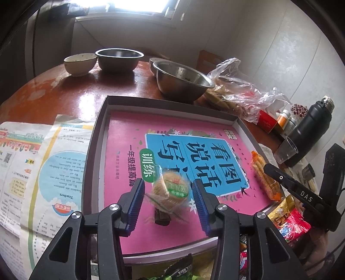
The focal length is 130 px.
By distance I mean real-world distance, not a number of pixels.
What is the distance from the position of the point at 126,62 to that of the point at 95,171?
34.0 centimetres

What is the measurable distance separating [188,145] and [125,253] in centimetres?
17.9

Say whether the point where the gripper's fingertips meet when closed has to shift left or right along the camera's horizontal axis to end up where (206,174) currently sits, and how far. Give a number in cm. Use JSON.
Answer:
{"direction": "right", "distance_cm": 5.4}

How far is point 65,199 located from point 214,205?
0.15 metres

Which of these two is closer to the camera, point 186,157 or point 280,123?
point 186,157

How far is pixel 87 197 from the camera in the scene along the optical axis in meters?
0.10

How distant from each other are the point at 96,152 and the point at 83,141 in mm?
50

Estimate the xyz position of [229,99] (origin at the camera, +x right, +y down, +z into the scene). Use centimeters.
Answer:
(16.3, -13.0, 31.8)

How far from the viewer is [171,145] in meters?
0.20

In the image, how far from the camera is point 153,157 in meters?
0.18

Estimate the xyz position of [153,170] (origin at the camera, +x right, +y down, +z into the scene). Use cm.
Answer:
(-2.0, 2.9, 16.5)

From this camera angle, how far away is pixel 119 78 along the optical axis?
335mm

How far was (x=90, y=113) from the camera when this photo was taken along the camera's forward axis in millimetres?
208

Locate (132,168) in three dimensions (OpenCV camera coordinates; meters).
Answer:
(-0.045, 0.026, 0.157)

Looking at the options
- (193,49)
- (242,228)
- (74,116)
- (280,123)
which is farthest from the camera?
(193,49)

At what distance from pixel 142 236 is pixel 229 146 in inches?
8.99

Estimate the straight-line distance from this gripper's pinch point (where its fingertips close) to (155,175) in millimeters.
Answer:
36

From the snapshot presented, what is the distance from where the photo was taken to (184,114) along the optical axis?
10.14 inches

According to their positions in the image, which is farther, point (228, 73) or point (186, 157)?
point (228, 73)

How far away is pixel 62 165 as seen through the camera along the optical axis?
0.433ft

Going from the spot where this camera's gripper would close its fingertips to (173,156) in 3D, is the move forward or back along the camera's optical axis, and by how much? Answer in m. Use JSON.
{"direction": "forward", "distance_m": 0.060}

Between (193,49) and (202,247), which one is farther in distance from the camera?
(193,49)

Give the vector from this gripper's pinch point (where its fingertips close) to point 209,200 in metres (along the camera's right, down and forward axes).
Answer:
(0.028, 0.003, -0.044)

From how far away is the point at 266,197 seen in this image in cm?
19.6

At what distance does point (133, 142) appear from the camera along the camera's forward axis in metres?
0.18

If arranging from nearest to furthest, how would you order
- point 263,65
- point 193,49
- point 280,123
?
point 280,123 → point 263,65 → point 193,49

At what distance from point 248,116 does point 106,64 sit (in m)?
0.48
